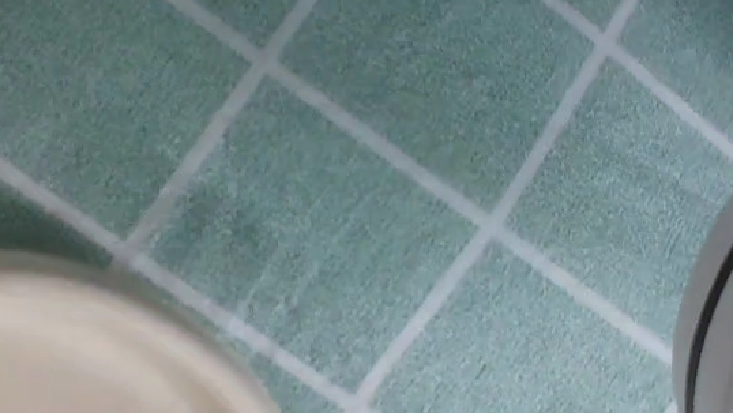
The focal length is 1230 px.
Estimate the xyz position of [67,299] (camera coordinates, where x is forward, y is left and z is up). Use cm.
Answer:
(18.2, 4.4, -1.4)

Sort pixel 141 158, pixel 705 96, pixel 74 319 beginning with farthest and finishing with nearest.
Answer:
pixel 705 96, pixel 141 158, pixel 74 319

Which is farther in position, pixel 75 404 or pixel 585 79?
pixel 585 79

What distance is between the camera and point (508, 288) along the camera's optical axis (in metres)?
0.221

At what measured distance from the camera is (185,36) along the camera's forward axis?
0.207m

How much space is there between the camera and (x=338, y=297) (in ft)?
0.705

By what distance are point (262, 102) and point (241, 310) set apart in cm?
3.6

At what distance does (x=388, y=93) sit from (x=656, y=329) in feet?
0.218

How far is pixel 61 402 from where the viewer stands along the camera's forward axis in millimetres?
188

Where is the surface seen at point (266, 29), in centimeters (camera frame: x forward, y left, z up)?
(21.0, 1.7, 3.0)

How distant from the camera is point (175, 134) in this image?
0.208 m

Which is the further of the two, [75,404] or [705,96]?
[705,96]

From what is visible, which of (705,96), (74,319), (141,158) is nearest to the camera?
(74,319)

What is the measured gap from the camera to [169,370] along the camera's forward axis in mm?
188

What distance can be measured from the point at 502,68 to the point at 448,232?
0.031 meters

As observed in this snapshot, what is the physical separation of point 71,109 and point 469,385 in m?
0.084

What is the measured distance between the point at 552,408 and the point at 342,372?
0.129 feet

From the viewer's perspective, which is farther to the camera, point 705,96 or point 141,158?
point 705,96

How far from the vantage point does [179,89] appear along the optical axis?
20.7 cm

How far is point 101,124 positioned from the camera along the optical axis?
0.672ft

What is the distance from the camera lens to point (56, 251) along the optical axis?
0.203 m

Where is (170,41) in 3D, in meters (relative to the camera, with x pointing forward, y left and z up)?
(0.207, 0.033, 0.028)

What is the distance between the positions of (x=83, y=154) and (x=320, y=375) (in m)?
0.056
